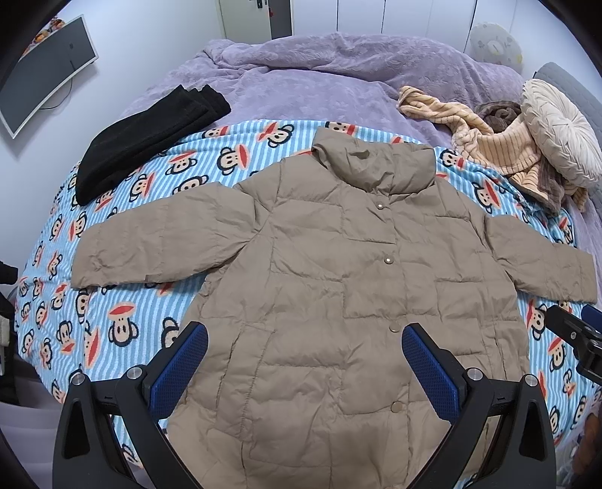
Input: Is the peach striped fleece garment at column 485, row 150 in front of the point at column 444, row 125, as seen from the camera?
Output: yes
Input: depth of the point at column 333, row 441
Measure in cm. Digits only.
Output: 19.8
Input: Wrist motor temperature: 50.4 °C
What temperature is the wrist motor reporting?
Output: 50.4 °C
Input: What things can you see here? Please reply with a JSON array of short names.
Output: ["tan puffer jacket", "folded black garment", "blue striped monkey-print blanket", "purple bedspread", "peach knit-like garment", "round cream cushion", "wall screen", "gripper jaws with blue pads"]
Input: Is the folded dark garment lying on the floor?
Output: No, it is lying on the bed.
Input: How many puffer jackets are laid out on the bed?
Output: There is one puffer jacket on the bed.
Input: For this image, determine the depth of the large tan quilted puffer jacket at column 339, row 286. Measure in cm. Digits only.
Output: 30.5
